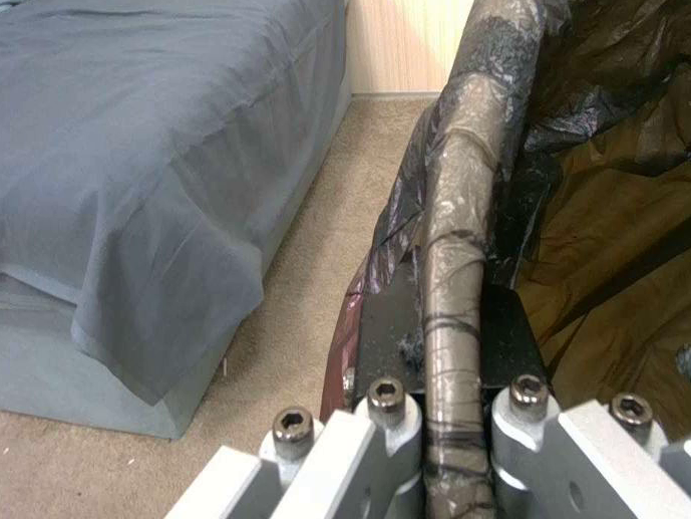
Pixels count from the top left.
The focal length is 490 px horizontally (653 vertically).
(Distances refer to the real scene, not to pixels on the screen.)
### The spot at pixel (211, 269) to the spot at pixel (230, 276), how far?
2.2 centimetres

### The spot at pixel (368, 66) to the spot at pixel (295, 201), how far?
44.4 centimetres

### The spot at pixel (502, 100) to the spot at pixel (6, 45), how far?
83.3 centimetres

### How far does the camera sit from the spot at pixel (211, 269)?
51.9 centimetres

